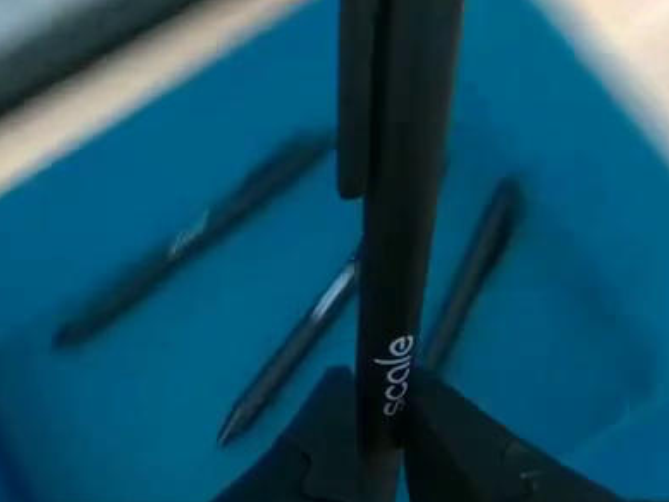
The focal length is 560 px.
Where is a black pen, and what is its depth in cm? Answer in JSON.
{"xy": [305, 148], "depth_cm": 24.7}
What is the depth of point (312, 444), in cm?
7.2
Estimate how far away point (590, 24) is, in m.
0.25
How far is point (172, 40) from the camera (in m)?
0.27
